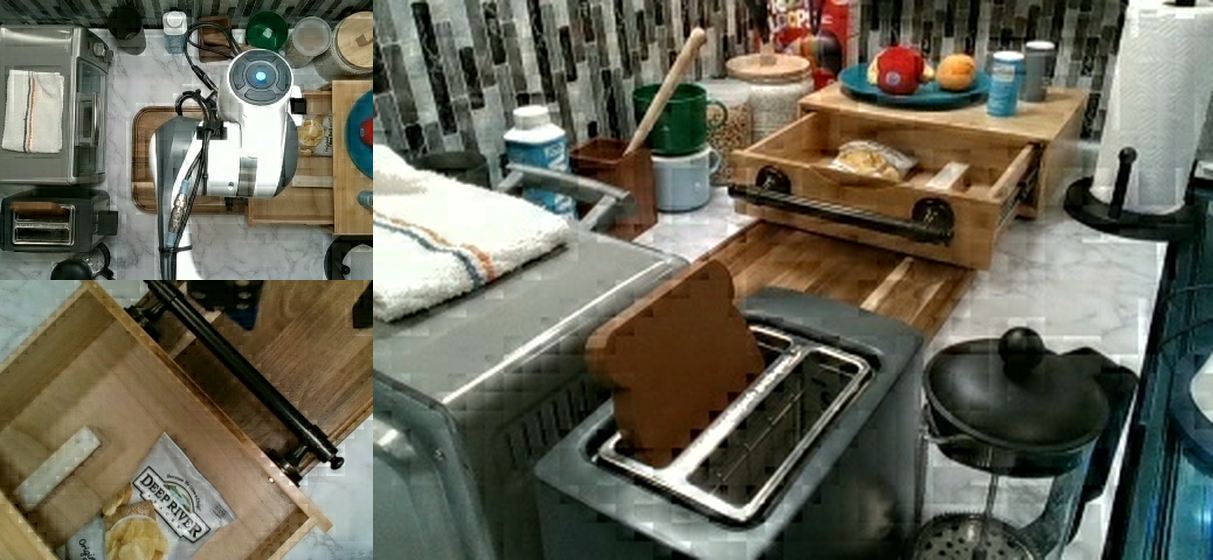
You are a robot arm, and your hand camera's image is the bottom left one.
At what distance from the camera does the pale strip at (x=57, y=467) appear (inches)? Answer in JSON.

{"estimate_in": 16.1}

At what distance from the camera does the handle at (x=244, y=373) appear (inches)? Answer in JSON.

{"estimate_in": 15.4}

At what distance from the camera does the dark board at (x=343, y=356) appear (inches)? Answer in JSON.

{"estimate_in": 17.8}

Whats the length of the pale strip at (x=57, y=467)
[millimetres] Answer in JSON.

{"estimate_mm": 115}

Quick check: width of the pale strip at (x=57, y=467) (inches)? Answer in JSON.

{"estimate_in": 1.2}

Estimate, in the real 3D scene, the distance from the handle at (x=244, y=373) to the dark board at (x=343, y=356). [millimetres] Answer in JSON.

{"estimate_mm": 144}

